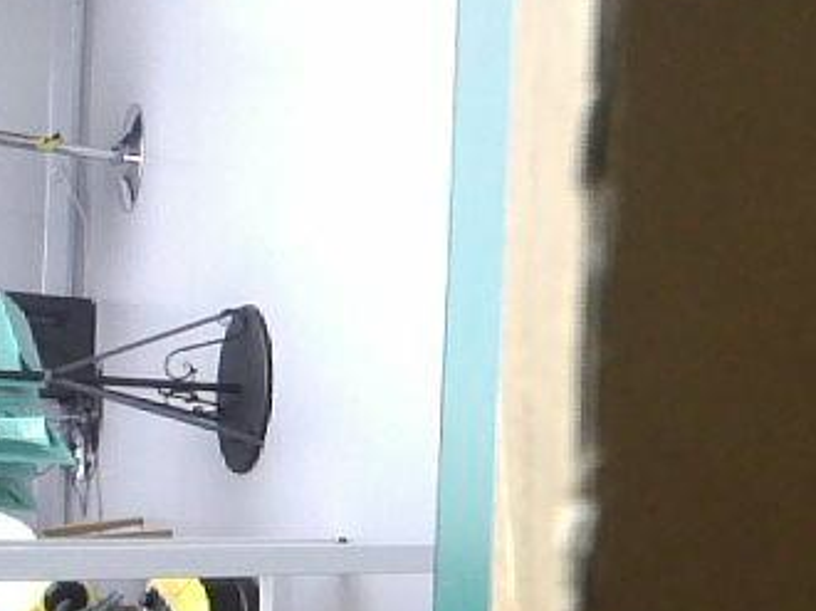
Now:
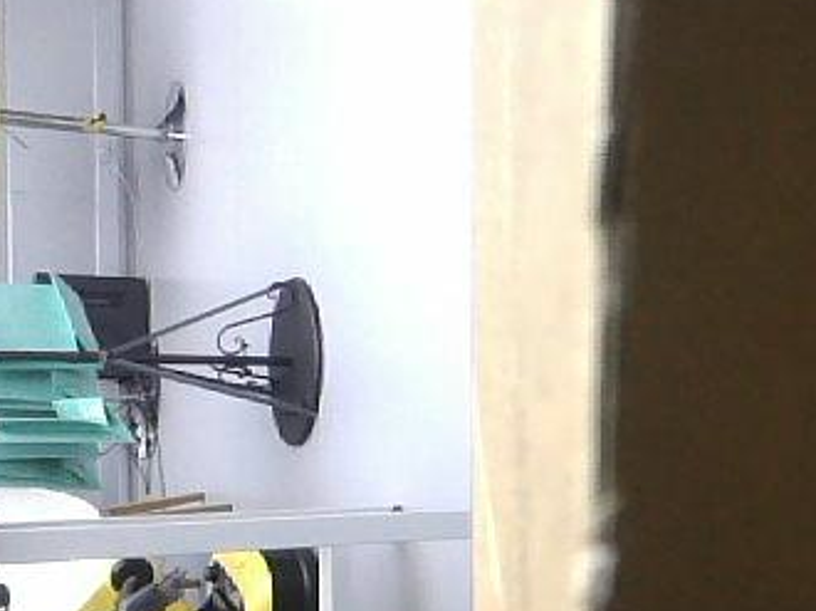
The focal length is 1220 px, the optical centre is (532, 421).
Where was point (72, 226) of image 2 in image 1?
[20, 243]
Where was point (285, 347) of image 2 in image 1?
[234, 374]
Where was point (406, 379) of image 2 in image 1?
[356, 410]
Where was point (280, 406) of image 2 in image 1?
[226, 433]
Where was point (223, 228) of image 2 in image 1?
[176, 252]
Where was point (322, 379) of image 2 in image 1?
[271, 407]
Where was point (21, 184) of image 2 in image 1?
out of view
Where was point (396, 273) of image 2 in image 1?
[350, 304]
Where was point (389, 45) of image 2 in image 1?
[352, 78]
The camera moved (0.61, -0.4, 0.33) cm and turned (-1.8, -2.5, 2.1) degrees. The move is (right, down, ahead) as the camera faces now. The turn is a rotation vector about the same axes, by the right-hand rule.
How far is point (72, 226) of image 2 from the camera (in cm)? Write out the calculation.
In image 1: (20, 243)
Lens distortion: small
Without the rotation = (20, 243) rotated by (1.8, 2.5, -2.1) degrees = (72, 225)
Parallax in y = 225 - 226 = -1 px, too small to triangulate
Estimated depth ≈ 423.6 cm
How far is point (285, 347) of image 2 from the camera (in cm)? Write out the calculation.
In image 1: (234, 374)
Lens distortion: small
Without the rotation = (234, 374) rotated by (1.8, 2.5, -2.1) degrees = (287, 346)
Parallax in x = 287 - 285 = 2 px, too small to triangulate
Estimated depth ≈ 303.0 cm
